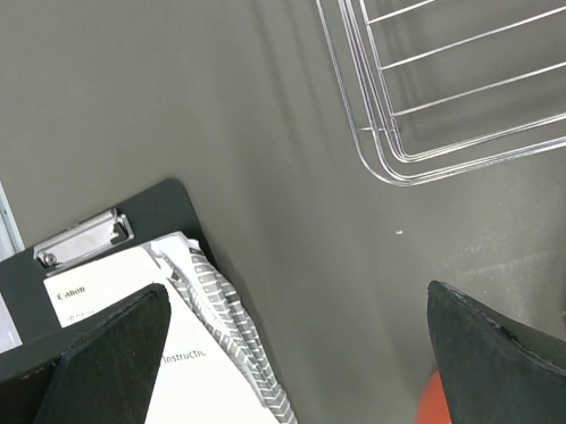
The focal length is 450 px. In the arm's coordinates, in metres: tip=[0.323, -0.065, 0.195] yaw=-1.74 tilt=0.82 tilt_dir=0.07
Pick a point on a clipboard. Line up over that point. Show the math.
Clipboard: pixel (159, 212)
Spot straight below the gripper: (359, 242)
Offset right in the picture ≈ -0.160 m
Offset up in the picture ≈ 0.022 m
Picture right, in the arm's axes = (cos(yaw), sin(yaw)) = (cos(-1.74), sin(-1.74)) = (-0.168, -0.986)
Picture up, in the arm's axes = (-sin(yaw), cos(yaw)) = (0.986, -0.168)
Move = offset right × picture right + offset up × picture up = -0.160 × (-0.168, -0.986) + 0.022 × (0.986, -0.168) = (0.049, 0.154) m
Target = tip + move = (0.323, -0.065) + (0.049, 0.154) = (0.372, 0.089) m
Distance to move = √(0.049² + 0.154²) = 0.162 m
Lined up already (within 0.02 m)? 0.162 ≥ 0.02, so no
